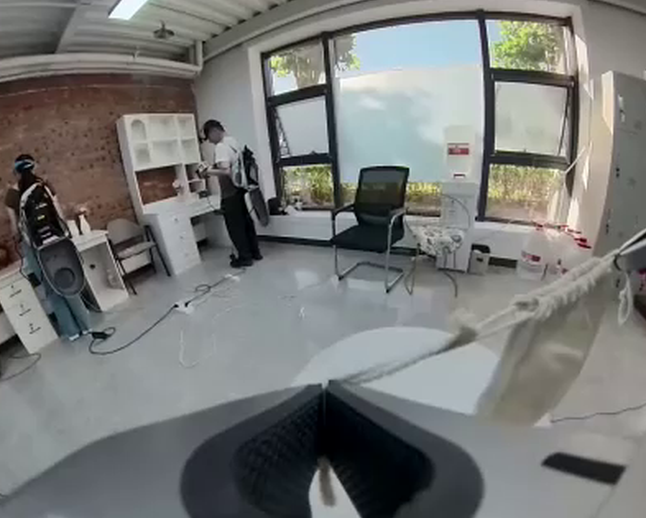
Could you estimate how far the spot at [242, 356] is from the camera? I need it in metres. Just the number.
1.37

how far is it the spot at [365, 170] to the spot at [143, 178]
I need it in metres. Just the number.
2.53

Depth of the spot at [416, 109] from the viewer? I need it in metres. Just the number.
2.21

